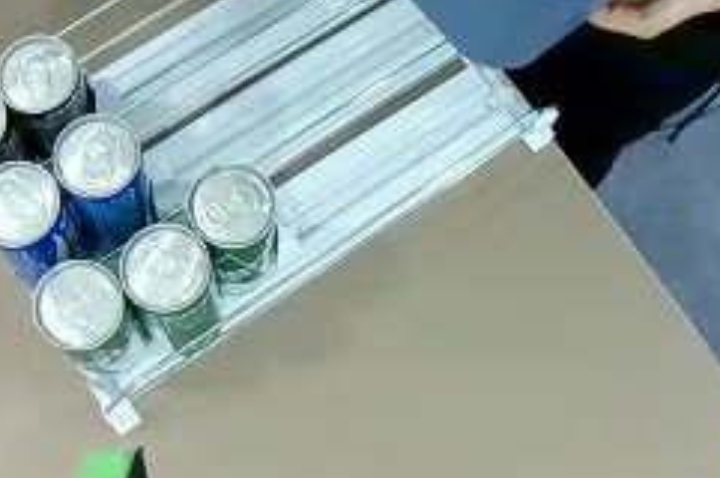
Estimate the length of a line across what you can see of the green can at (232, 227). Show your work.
Actual span ≈ 4.6 cm
Endpoints: (195, 227), (276, 227)
Apparent span = 276 - 195 = 81 px
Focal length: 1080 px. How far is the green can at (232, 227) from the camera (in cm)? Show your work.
Distance from the camera = focal length * actual span / apparent span = 1080 * 4.6 / 81 = 61.3 cm
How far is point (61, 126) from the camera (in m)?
0.66
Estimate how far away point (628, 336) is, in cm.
76.5
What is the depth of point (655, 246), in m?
1.79
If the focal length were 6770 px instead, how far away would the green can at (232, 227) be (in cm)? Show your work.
Distance from the camera = focal length * actual span / apparent span = 6770 * 4.6 / 81 = 384.5 cm
